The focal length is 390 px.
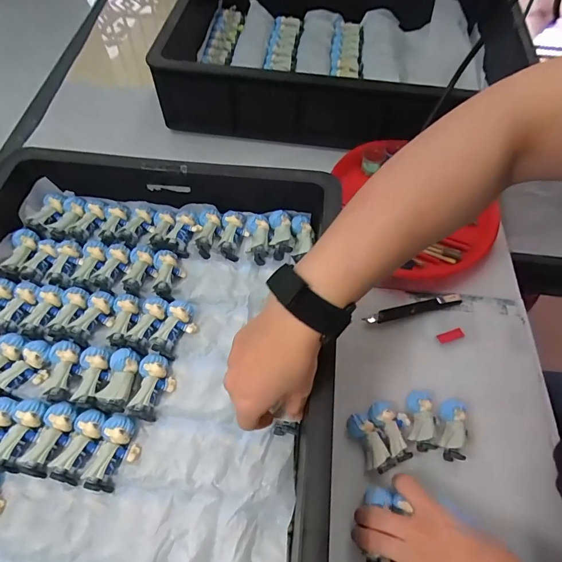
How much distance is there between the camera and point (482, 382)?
1.490 feet

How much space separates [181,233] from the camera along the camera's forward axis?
46.4 cm

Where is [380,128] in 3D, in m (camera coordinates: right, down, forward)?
(0.156, -0.239, 0.605)

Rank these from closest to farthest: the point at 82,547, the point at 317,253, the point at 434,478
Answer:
the point at 317,253, the point at 82,547, the point at 434,478

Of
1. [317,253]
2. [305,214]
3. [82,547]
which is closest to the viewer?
[317,253]

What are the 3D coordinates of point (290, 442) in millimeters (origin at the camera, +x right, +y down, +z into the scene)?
(9, 153, 366)

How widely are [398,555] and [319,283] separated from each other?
242mm

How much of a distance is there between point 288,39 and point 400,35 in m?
0.232

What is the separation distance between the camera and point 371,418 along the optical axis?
1.352 ft

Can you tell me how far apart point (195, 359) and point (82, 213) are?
0.248 m

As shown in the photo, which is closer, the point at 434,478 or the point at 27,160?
the point at 434,478

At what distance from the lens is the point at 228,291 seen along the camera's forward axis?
43.8cm

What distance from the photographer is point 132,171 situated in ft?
1.528

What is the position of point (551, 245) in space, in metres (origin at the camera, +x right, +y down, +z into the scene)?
(0.596, -0.078, 0.850)

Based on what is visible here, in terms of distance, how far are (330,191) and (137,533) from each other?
0.385 metres

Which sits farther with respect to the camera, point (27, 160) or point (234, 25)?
point (234, 25)

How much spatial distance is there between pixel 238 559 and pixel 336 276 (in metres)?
0.250

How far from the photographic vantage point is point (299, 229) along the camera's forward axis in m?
0.479

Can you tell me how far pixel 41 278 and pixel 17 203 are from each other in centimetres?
9.8

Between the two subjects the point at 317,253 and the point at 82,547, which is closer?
the point at 317,253

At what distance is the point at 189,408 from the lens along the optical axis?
37.6cm

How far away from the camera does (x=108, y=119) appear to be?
694 mm

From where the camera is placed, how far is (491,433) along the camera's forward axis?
42.1 cm
